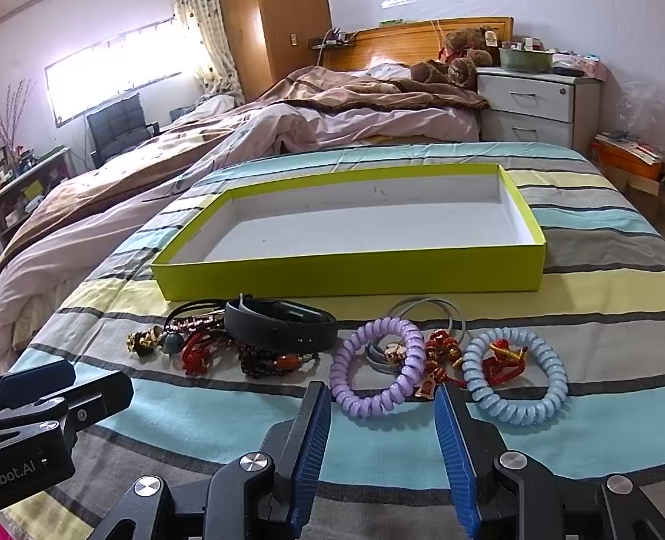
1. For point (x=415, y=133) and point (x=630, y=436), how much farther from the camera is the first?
About 1004 millimetres.
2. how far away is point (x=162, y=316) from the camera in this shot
About 258 millimetres.
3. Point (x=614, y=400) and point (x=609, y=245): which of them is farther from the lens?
Point (x=609, y=245).
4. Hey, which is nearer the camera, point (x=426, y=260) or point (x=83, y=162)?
Point (x=426, y=260).
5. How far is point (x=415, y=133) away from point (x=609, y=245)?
About 990 millimetres.
